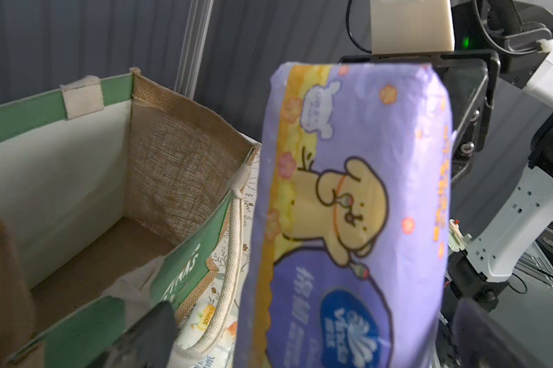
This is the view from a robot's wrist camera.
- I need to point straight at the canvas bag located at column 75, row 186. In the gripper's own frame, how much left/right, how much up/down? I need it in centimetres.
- Move 26.6 centimetres to the left and 8.7 centimetres down.
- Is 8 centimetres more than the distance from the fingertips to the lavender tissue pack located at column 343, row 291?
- Yep.
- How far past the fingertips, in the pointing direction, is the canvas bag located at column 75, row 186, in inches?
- 8.1 inches from the fingertips.
